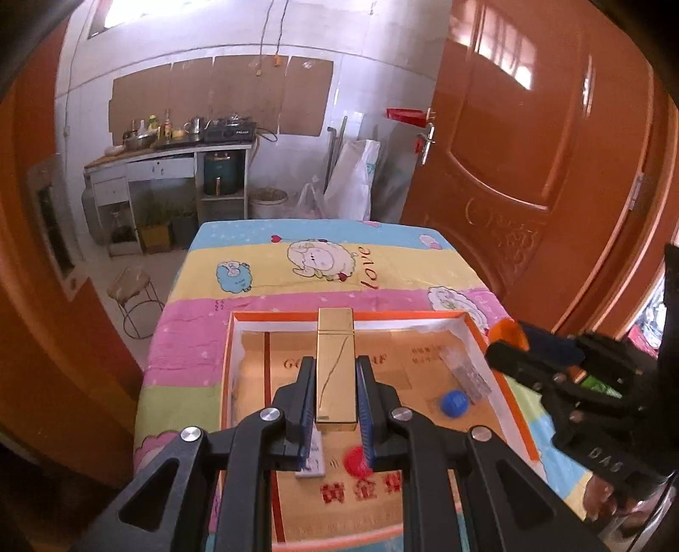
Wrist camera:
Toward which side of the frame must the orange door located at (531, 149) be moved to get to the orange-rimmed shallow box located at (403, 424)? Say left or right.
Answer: left
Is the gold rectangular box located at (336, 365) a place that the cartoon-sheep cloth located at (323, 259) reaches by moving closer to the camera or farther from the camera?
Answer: closer
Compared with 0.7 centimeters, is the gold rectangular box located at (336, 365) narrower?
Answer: No.
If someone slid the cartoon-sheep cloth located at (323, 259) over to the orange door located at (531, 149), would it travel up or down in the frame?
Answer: up
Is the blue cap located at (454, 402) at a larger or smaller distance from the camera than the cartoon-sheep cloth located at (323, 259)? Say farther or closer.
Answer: closer
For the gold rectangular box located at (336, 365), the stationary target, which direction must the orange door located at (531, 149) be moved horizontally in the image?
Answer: left
